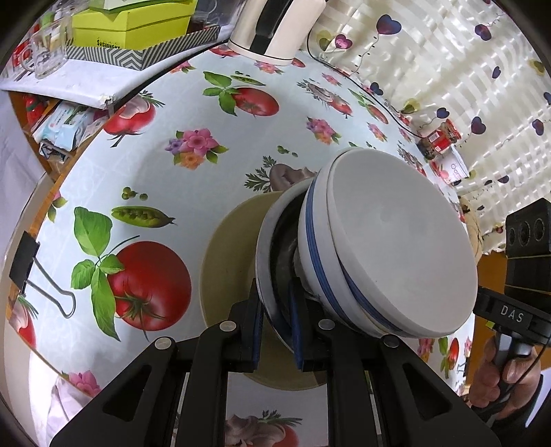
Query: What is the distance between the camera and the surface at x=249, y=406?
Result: 12.3 centimetres.
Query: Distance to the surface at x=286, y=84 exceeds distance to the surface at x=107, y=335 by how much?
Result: 19.1 centimetres.
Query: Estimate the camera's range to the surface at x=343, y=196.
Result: 9.2 centimetres.
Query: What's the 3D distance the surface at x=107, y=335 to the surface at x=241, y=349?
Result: 12.0 centimetres.
